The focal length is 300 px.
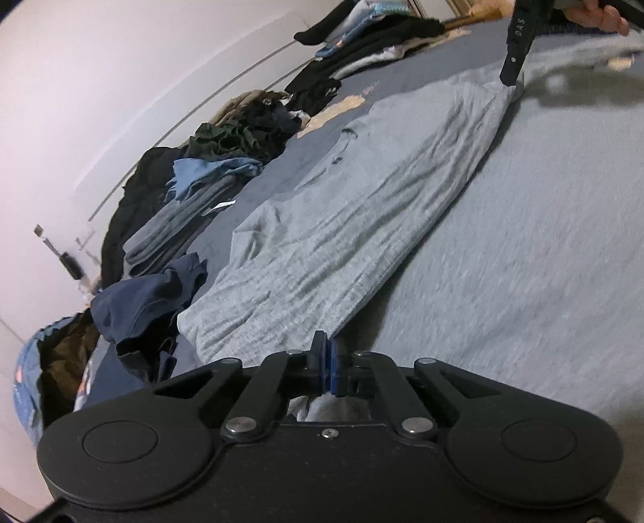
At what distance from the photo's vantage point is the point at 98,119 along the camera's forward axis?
1.118 m

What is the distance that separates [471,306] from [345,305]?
73 mm

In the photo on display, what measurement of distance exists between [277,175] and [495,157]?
40.6 cm

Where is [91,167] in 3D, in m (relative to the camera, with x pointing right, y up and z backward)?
(-1.298, 0.532, -1.181)

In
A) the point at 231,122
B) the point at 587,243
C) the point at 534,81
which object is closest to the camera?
the point at 587,243

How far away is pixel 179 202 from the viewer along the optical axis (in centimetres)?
59.9

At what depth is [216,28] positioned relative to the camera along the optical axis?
4.008 ft

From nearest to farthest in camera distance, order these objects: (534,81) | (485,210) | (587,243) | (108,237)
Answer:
1. (587,243)
2. (485,210)
3. (534,81)
4. (108,237)

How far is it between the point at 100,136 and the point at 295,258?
166.3 centimetres

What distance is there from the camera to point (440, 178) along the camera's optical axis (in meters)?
0.228

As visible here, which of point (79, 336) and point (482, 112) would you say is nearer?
point (482, 112)

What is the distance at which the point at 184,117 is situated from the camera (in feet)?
4.333

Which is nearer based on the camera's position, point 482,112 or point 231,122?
point 482,112

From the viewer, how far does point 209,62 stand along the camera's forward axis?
1.273 metres

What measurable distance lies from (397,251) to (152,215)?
39.29 inches

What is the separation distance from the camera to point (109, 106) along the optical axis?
3.680 feet

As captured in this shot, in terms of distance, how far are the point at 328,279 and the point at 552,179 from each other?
6.87 inches

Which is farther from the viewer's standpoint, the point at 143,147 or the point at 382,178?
the point at 143,147

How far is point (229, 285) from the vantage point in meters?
0.267

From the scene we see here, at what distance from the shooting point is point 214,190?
59.3 centimetres

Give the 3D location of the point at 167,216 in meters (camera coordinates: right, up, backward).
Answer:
(-0.360, 0.108, -0.589)

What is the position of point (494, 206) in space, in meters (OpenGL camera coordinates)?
(0.108, 0.039, -0.176)

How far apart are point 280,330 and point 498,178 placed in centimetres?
18.8
